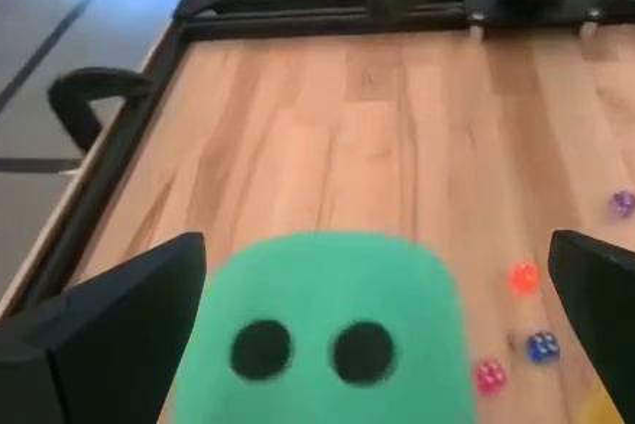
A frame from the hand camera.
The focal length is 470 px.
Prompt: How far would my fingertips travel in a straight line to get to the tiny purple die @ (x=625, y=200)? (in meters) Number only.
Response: 0.278

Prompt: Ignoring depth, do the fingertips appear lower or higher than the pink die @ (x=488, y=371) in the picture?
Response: higher

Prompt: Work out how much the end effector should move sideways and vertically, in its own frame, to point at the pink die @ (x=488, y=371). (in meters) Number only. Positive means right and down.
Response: 0.073, 0.143

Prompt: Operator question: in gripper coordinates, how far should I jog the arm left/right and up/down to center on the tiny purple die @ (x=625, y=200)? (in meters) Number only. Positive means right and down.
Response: 0.184, 0.074

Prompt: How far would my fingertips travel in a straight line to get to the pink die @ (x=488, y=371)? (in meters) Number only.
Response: 0.196

